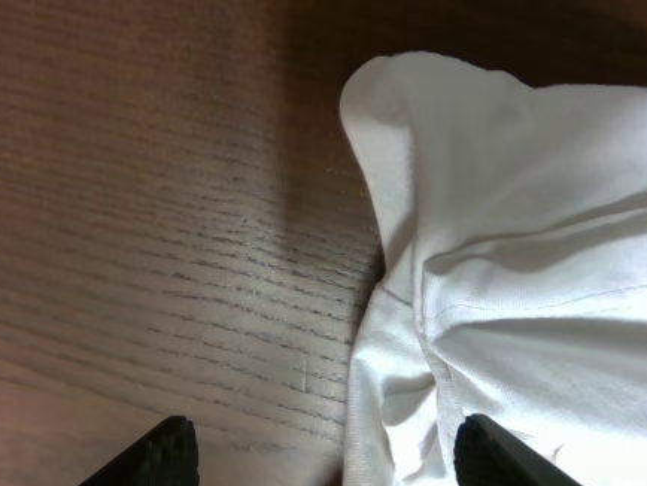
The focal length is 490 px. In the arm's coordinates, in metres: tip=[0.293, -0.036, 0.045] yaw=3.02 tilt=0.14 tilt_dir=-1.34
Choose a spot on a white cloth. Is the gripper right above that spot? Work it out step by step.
White cloth: at (583, 313)
Where the gripper would land: (334, 320)
Error right in the image ≈ 0.070 m
Error up in the image ≈ 0.009 m
Image right, in the arm's axes = (cos(yaw), sin(yaw)) = (cos(3.02), sin(3.02)) = (-0.993, 0.121)
Image up, in the arm's axes = (-sin(yaw), cos(yaw)) = (-0.121, -0.993)
Move = error right × image right + error up × image up = 0.070 × (-0.993, 0.121) + 0.009 × (-0.121, -0.993) = (-0.071, 0.000) m
Target = tip + move = (0.293, -0.036) + (-0.071, 0.000) = (0.222, -0.036) m
Length of the move = √((-0.071)² + 0.000²) = 0.071 m
Lined up (within 0.02 m)? 0.071 ≥ 0.02, so no
